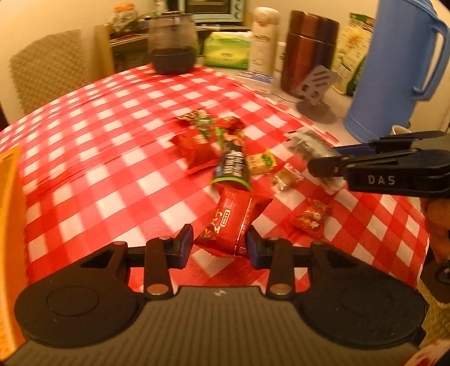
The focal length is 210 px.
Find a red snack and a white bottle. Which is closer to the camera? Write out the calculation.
Red snack: at (239, 207), depth ≈ 14.6 cm
White bottle: at (266, 18), depth ≈ 35.4 cm
Comparison: 14.6 < 35.4
Answer: red snack
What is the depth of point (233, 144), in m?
0.244
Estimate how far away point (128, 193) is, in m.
0.219
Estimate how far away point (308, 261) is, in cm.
8.7
